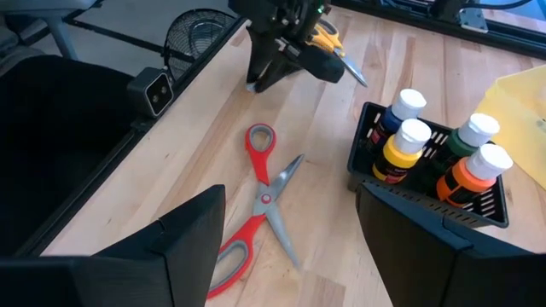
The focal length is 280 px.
If a plate must go to the left of both the red scissors and the yellow paint bottle at (403, 149) in the image, which one must it go beside, the red scissors or the yellow paint bottle at (403, 149)?
A. the yellow paint bottle
B. the red scissors
-> B.
If the yellow paint bottle at (403, 149) were shoved to the left across the picture, would it head toward the edge or the middle?
A. the middle
B. the edge
-> A.
Which one, the red scissors or the blue paint bottle at (404, 110), is not the rightmost of the two?
A. the blue paint bottle
B. the red scissors
-> B.
Splitting the photo into two halves along a vertical line through the gripper, is the orange paint bottle at (469, 178) missing from the left or right part?
A. left
B. right
-> A.
If you guide a person sharing the camera's view toward the orange paint bottle at (469, 178) by clock directions, with 12 straight ahead, is it closer to 3 o'clock or 9 o'clock?
A. 3 o'clock
B. 9 o'clock
-> A.
After a pan to centre the black basket at (482, 212) that stops halfway, on which side of centre does the black basket at (482, 212) remain, right or left?
A. right
B. left
-> A.
